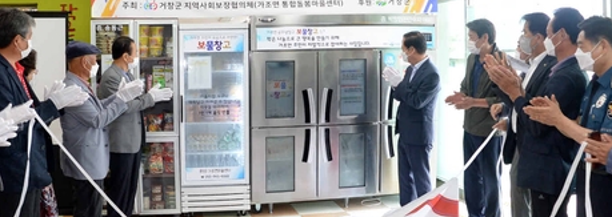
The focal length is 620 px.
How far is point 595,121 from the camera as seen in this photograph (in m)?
2.82

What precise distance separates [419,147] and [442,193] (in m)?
1.13

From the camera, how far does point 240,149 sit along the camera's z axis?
227 inches

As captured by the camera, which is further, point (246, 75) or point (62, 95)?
point (246, 75)

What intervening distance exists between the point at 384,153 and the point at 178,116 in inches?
78.6

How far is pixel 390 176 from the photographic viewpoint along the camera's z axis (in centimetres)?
609

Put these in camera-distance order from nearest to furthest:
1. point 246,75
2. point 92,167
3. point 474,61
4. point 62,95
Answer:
point 62,95
point 92,167
point 474,61
point 246,75

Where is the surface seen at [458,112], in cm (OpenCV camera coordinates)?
(153, 4, 640)

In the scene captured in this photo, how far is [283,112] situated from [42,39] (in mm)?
2507

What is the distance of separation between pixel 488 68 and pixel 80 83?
7.96 feet

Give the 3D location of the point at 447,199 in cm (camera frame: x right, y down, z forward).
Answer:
(91, 59, 408)

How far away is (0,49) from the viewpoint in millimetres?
3270

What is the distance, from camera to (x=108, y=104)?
4.08m

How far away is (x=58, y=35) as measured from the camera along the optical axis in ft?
20.1

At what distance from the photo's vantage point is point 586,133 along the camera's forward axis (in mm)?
2630

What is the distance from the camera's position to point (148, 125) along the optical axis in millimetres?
5579

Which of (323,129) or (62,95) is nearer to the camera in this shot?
(62,95)

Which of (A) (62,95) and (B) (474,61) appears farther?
(B) (474,61)

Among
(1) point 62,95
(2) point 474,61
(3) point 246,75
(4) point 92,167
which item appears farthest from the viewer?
(3) point 246,75

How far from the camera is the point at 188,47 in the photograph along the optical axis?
18.2ft

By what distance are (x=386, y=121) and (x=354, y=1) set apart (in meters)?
1.18

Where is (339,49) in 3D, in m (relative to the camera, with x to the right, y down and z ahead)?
(0.30, -0.54, 5.82)

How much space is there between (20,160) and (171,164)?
8.36 feet
